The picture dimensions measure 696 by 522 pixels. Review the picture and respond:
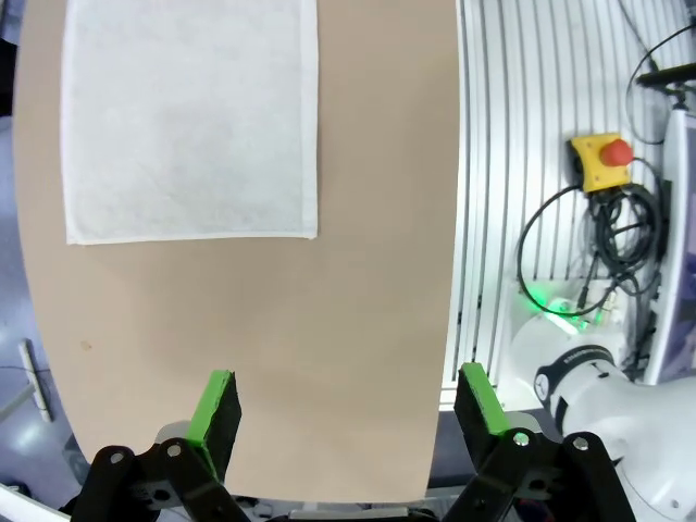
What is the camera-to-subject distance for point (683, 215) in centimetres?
47.2

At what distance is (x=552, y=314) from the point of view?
552 mm

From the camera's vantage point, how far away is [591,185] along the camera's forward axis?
477 mm

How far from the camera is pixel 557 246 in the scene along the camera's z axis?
558mm

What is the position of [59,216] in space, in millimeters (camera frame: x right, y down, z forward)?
(-385, -69, 426)

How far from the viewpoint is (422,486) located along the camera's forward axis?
52.2cm

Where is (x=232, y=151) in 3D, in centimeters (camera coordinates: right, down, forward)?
(-12.4, -12.6, 40.2)

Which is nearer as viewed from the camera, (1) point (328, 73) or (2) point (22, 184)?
(1) point (328, 73)

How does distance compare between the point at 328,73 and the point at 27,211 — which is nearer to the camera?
the point at 328,73

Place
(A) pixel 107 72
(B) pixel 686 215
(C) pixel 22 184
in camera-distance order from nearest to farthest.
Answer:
(A) pixel 107 72 < (C) pixel 22 184 < (B) pixel 686 215

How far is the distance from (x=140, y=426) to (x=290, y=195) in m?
0.421

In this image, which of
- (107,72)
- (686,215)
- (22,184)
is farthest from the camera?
(686,215)

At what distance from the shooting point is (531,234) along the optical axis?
555 mm

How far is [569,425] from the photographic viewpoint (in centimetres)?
40.6

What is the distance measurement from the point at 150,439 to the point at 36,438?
7.089 feet

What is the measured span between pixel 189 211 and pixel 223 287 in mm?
96

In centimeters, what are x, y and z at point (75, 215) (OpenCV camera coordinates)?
(-35.2, -6.8, 42.5)

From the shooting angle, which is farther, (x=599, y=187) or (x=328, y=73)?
(x=599, y=187)

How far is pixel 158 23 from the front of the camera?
0.360 metres

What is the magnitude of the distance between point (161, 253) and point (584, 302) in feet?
1.968

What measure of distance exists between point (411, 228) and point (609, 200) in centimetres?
34.6

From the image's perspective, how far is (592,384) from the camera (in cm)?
40.3

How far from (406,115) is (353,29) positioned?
0.360 ft
